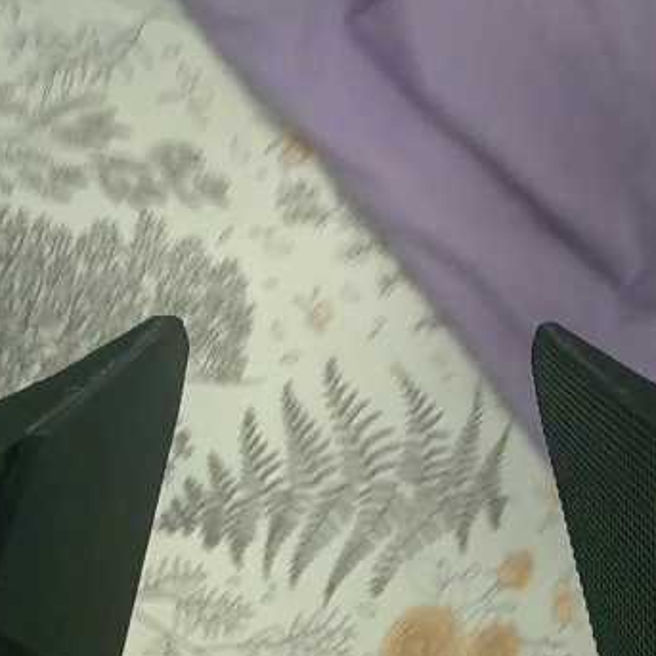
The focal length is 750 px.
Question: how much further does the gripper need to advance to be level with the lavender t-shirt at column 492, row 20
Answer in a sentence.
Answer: For the fingertips to be even with the lavender t-shirt at column 492, row 20, the arm must advance 189 mm.

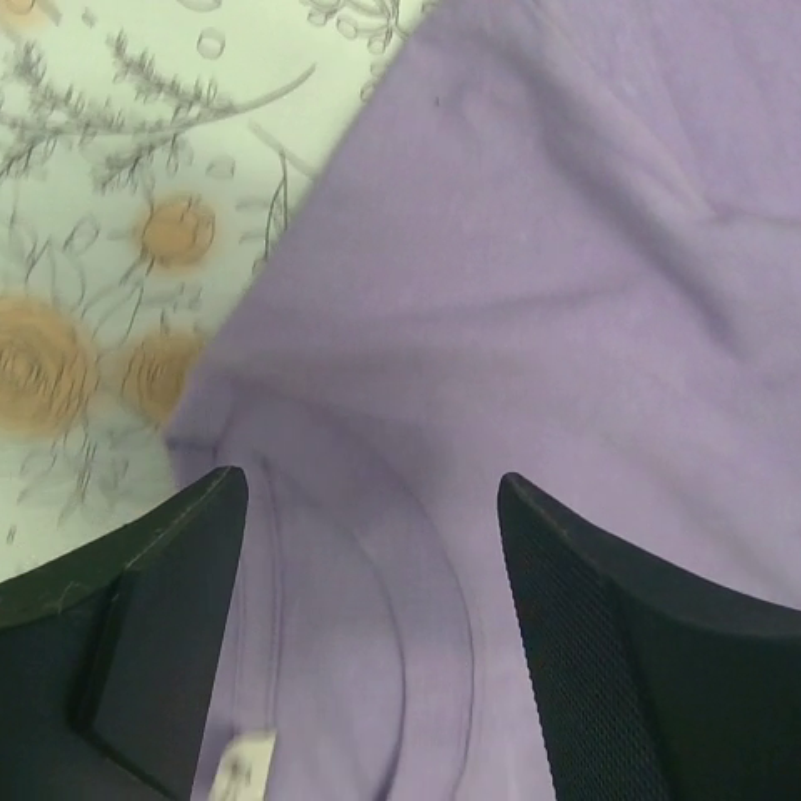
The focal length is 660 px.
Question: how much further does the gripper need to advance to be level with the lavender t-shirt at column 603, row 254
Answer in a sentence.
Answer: For the fingertips to be even with the lavender t-shirt at column 603, row 254, the arm must advance 64 mm.

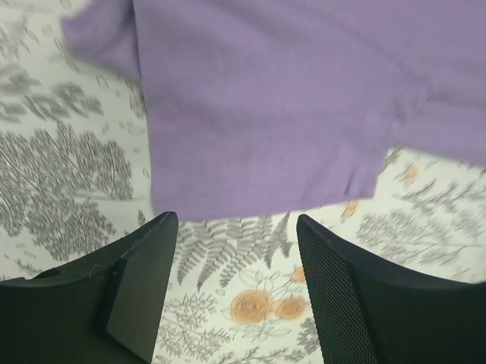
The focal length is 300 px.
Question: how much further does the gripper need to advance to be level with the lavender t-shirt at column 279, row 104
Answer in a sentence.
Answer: For the fingertips to be even with the lavender t-shirt at column 279, row 104, the arm must advance 109 mm.

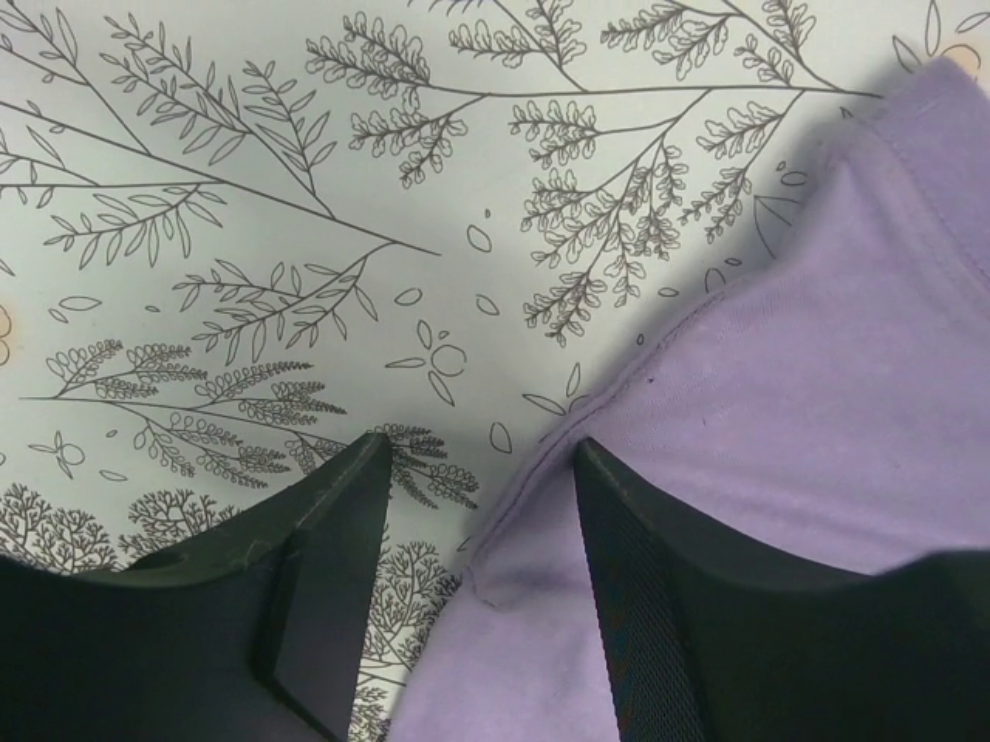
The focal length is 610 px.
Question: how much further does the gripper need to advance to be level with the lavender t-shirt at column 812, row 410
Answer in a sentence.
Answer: For the fingertips to be even with the lavender t-shirt at column 812, row 410, the arm must advance 7 mm.

